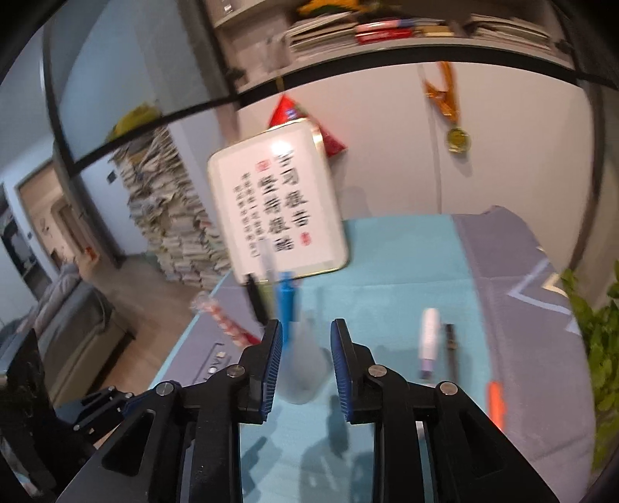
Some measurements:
> Tell me the distance from the camera to the point at (x=355, y=209).
~67.9 centimetres
> Tell me the distance from the camera to the point at (x=187, y=242).
~119.1 centimetres
> Tell me the distance from the camera to the point at (x=444, y=98).
~37.7 centimetres
> Tell me the distance from the camera to the point at (x=365, y=415).
~6.2 centimetres
> Tell me the distance from the camera to the point at (x=467, y=147).
~43.3 centimetres
> Tell me the distance from the camera to the point at (x=108, y=303).
~107.2 centimetres
